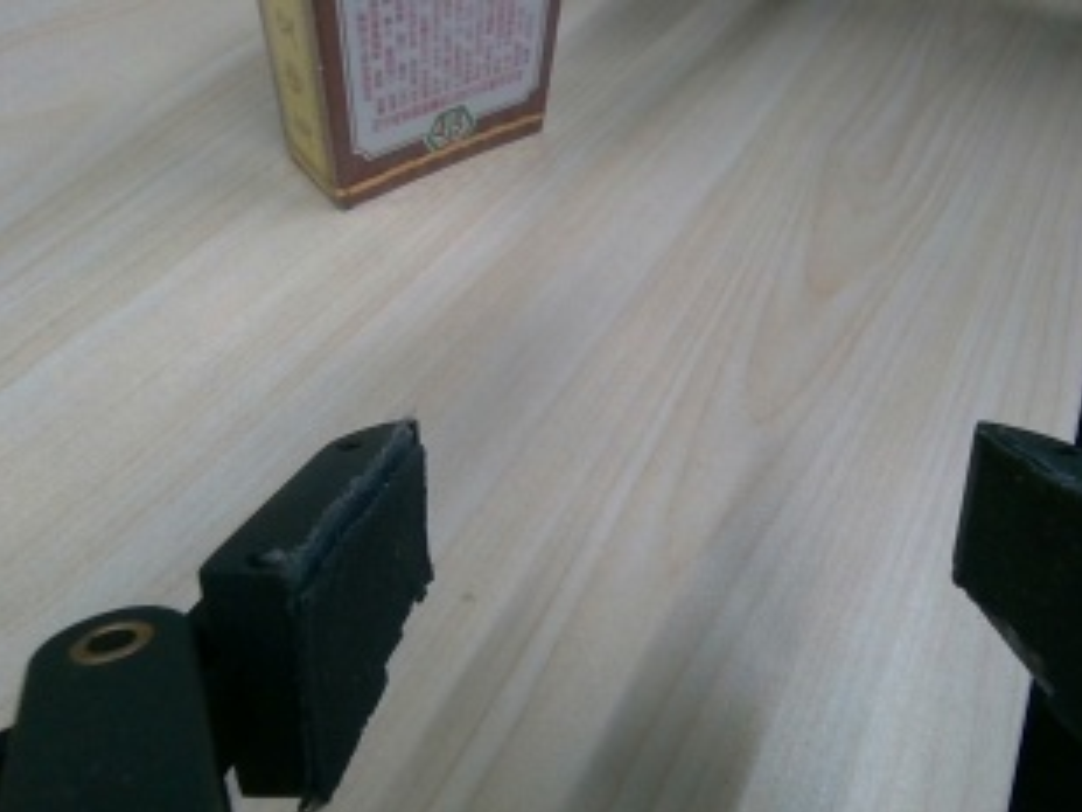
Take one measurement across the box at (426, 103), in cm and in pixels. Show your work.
Real size ≈ 6.2 cm
Edges: (281, 103), (544, 103)
Size in the image = 544 - 281 = 263 px
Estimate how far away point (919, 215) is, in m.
0.211
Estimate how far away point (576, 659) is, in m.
0.130
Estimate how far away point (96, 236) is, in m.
0.157
